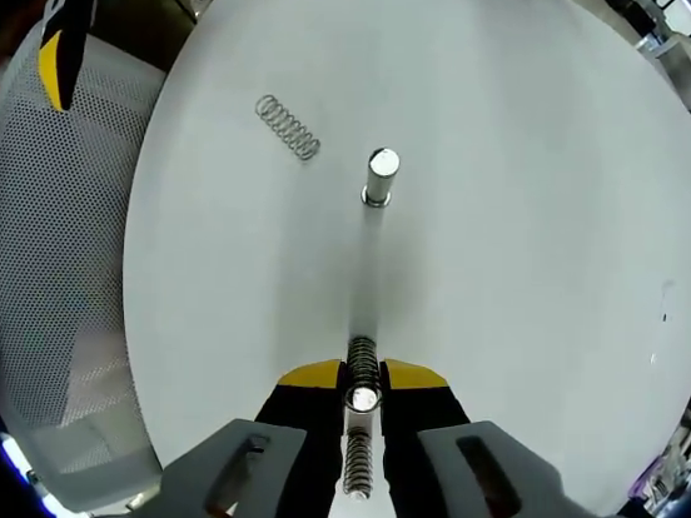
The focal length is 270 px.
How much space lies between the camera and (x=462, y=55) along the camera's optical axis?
14.6 cm

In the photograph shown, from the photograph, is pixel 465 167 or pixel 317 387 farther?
pixel 465 167

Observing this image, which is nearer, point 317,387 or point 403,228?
point 317,387

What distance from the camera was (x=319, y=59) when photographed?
0.151m

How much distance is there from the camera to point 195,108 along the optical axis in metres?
0.156

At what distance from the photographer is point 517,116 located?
0.473 feet

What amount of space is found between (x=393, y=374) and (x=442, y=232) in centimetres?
9.0

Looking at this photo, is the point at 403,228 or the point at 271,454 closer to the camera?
the point at 271,454

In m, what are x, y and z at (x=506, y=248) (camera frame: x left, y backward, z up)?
(-0.101, -0.145, 0.006)

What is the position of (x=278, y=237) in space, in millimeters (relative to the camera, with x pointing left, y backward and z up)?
(39, -152, 13)

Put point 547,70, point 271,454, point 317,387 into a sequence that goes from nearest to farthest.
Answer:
point 271,454, point 317,387, point 547,70

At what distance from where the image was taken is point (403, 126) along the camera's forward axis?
14.8cm

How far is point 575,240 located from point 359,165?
0.553 ft

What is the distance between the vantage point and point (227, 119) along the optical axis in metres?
0.154

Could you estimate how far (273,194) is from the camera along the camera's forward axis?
0.152 m

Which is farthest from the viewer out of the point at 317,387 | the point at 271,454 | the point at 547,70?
the point at 547,70

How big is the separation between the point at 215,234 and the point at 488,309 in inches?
7.01

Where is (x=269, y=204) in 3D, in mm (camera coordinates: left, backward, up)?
(46, -152, 32)

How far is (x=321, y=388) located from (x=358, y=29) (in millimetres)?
235

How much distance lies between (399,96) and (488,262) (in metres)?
0.121

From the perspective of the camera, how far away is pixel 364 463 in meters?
0.122

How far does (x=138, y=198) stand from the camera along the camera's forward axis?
0.519 ft
